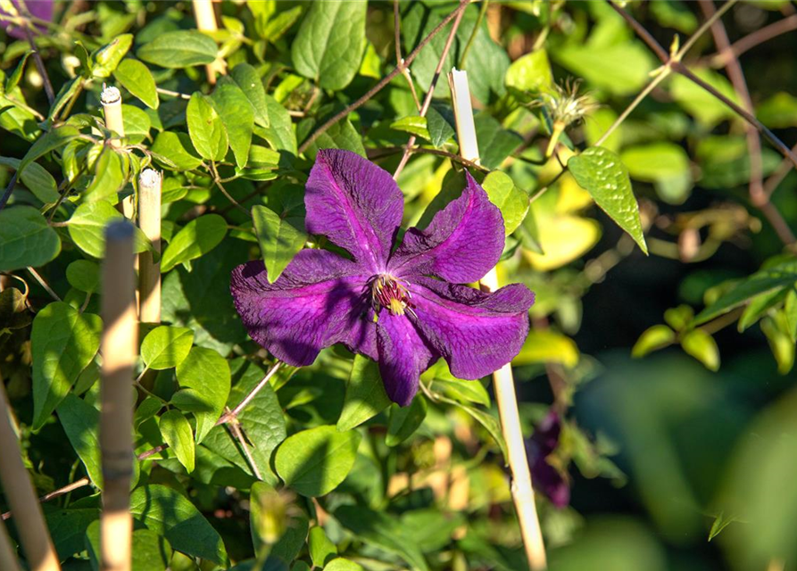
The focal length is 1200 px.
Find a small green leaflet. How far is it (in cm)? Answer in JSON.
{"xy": [60, 354], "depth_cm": 51.5}
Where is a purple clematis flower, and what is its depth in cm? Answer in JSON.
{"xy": [388, 283], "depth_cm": 56.7}
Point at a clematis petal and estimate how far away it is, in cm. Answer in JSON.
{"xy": [305, 307], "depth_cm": 55.4}
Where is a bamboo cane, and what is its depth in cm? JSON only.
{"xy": [154, 236], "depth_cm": 54.0}
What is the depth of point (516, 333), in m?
0.557
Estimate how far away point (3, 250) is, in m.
0.490
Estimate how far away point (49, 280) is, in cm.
63.5
